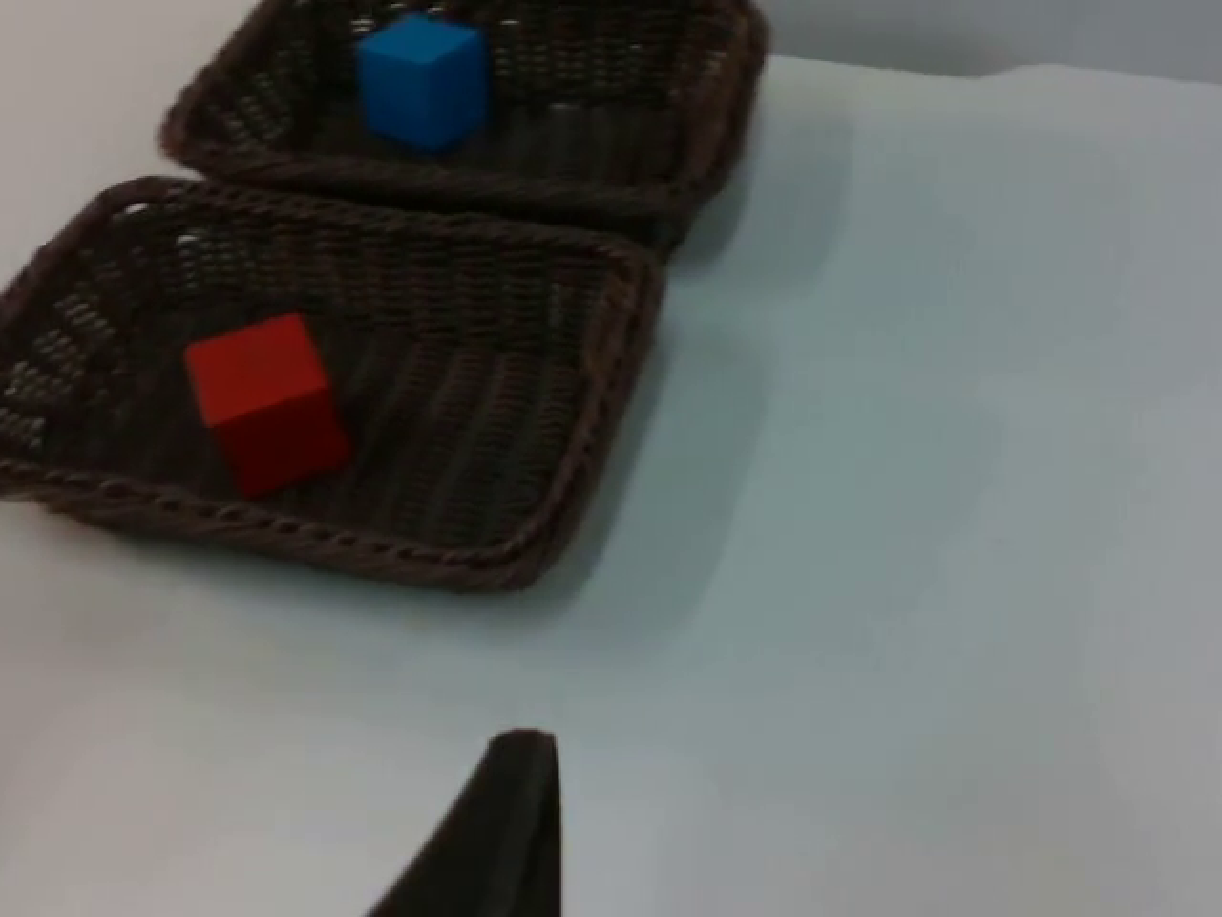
Looking at the red cube, how wide is it in cm? ~5.0 centimetres
Tell me the distance between the camera and the red cube. Give it in cm. ~47.1 centimetres
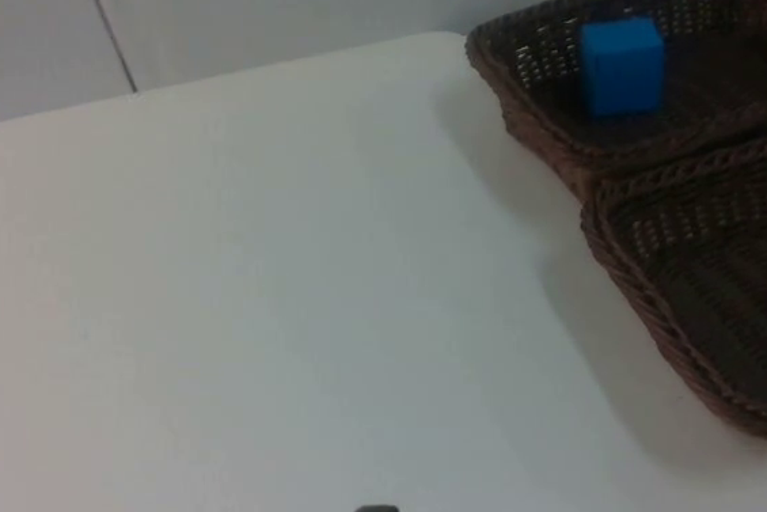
Looking at the blue cube, how wide is it in cm? ~5.6 centimetres
Tell me the distance between the camera and the blue cube. Give it in cm. ~58.7 centimetres
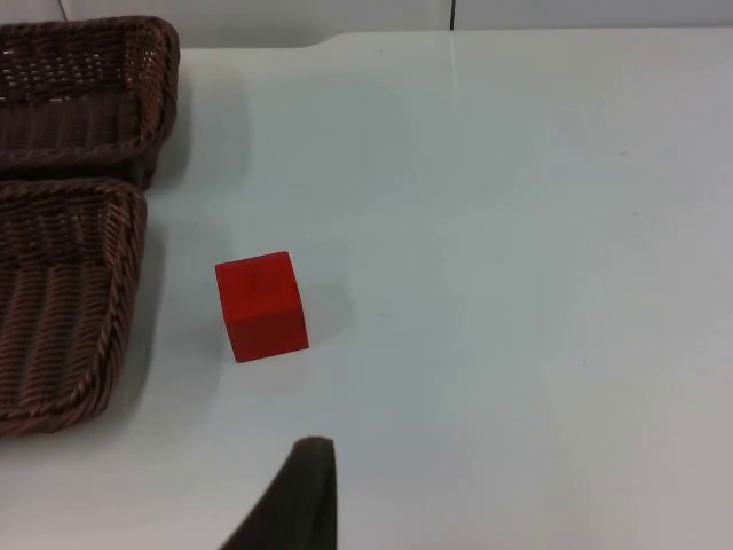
Tell me the distance between the camera and the red cube. Give it in cm. ~43.3 centimetres
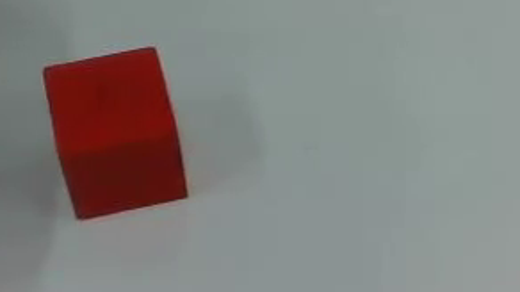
Tell me the distance between the camera and the red cube. Give it in cm. ~43.4 centimetres
